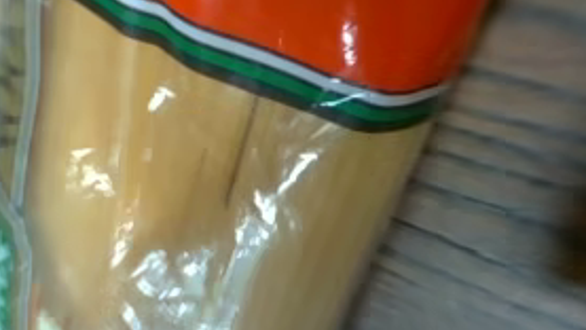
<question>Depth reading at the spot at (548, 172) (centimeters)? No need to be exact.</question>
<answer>11 cm</answer>
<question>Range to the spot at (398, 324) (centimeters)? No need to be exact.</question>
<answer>13 cm</answer>
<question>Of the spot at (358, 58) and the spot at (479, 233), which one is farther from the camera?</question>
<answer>The spot at (479, 233)</answer>
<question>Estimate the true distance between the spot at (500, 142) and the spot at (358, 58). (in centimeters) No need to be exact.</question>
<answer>3 cm</answer>
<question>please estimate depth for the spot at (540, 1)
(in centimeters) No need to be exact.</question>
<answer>10 cm</answer>
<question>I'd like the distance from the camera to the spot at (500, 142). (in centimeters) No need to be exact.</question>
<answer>11 cm</answer>
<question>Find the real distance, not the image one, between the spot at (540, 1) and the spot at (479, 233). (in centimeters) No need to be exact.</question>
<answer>4 cm</answer>
